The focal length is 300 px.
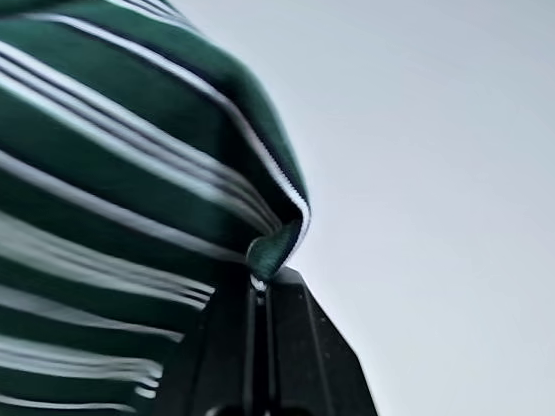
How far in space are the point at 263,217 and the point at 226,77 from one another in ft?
0.126

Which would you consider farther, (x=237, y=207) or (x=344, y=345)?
(x=237, y=207)

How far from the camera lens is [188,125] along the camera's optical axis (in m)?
0.075

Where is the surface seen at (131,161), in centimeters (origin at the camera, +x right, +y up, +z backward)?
(-3.5, 1.1, -7.3)

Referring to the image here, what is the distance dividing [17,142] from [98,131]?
0.66 inches

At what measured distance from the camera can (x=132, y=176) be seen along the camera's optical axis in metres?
0.074

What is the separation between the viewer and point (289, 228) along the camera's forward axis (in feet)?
0.261

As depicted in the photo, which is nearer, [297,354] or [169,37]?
[297,354]

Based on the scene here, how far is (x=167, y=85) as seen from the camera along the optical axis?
0.074 m

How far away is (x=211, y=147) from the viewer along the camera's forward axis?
3.02 inches

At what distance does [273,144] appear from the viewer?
8.7cm

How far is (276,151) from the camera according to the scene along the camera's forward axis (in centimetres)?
8.7

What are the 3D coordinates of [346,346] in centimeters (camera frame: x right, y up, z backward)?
(1.5, -3.0, -6.4)

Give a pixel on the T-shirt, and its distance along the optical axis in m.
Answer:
(104, 157), 0.072 m

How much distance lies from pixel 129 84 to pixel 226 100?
0.023 metres

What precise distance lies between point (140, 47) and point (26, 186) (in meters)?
0.042

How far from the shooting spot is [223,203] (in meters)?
0.086
